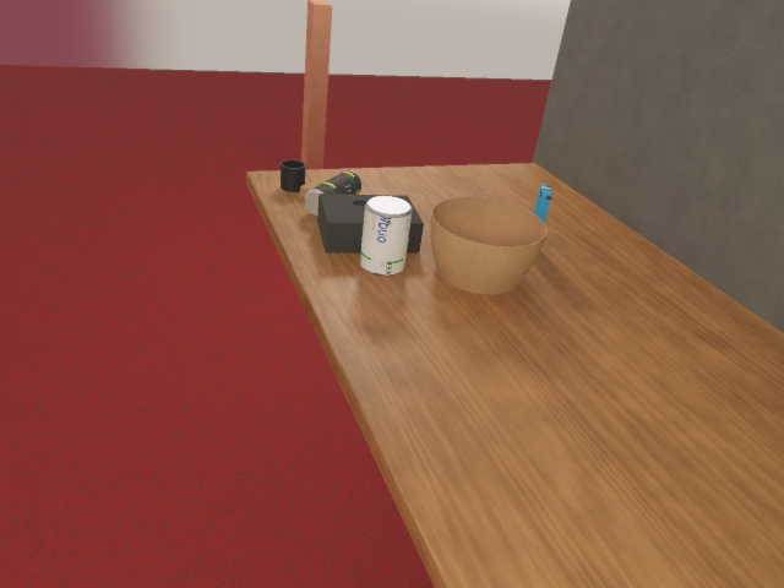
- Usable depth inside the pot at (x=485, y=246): 92 millimeters
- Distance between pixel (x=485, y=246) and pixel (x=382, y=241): 160 millimeters
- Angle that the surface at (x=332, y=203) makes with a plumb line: 90°
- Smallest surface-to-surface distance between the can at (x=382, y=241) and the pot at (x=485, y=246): 33 millimeters
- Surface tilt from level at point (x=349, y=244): 90°
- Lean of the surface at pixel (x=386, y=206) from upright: 89°
